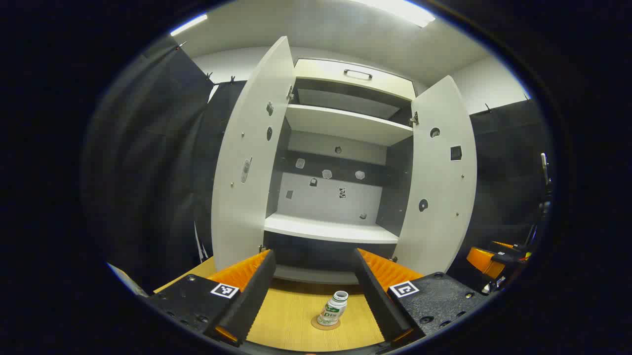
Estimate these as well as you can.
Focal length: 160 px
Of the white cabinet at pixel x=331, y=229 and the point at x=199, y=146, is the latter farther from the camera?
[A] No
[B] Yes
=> B
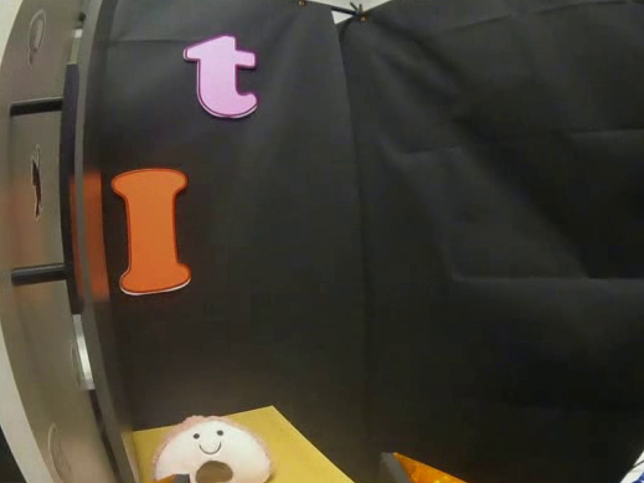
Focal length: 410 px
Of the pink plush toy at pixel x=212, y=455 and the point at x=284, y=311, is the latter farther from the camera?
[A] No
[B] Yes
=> B
